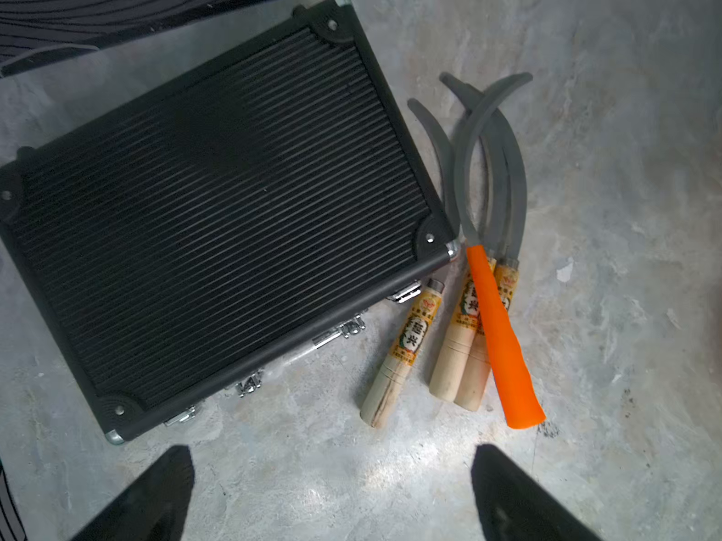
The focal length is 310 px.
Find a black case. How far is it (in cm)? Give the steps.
Location: (204, 228)
Endpoints: (41, 312), (403, 122)
Size in pixels = sqrt((403 - 41)^2 + (312 - 122)^2) = 409 px
Physical size ≈ 29.0 cm
Depth = focal length * physical size / size in pixels = 310 * 29.0 / 409 = 22.0 cm
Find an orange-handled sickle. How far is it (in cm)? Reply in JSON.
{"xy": [522, 408], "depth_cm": 25.0}
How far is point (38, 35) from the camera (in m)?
0.273
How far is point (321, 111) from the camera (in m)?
0.226
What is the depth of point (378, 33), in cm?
28.9
